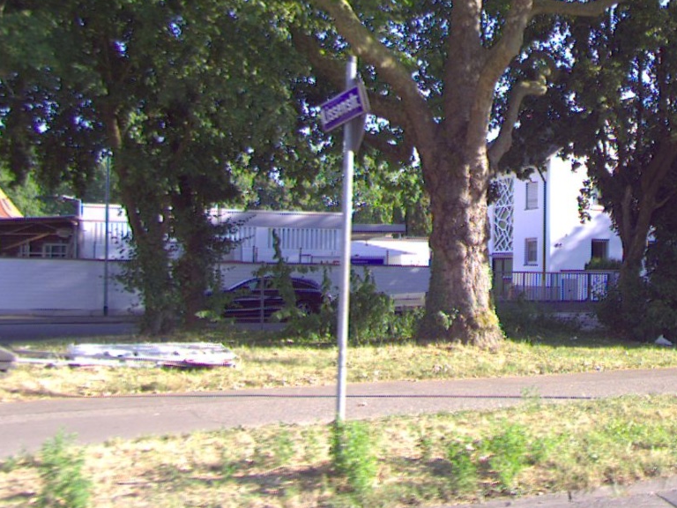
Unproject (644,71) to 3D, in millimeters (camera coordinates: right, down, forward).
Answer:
(6915, -3989, 18828)

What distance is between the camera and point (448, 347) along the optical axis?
1432 centimetres

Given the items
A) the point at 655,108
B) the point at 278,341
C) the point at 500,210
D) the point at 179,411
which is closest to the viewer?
the point at 179,411

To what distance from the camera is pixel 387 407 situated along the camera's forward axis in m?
9.16

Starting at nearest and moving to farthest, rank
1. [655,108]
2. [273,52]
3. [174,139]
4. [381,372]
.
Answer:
[381,372], [273,52], [174,139], [655,108]

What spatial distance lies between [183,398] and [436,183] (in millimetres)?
6805

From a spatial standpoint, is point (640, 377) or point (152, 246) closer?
point (640, 377)

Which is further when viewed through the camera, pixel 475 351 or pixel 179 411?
pixel 475 351

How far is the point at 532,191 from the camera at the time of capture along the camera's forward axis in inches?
1686

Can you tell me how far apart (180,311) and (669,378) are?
1161cm

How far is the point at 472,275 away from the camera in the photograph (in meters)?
15.4

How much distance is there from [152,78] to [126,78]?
0.49 m

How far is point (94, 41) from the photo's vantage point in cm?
1681

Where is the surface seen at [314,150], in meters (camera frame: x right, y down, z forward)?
(-0.48, -2.21, 19.62)

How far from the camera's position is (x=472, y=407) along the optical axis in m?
8.96

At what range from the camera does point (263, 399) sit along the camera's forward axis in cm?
1011

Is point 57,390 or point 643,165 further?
point 643,165

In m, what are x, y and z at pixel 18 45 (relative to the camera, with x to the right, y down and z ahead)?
(-4.73, -3.04, 14.20)

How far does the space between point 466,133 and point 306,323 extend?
4821mm

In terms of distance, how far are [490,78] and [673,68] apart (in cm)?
660

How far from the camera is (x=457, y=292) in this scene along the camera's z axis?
15.3 meters

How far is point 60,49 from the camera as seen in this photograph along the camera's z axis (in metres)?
14.4

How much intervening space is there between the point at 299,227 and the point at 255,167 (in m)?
17.4
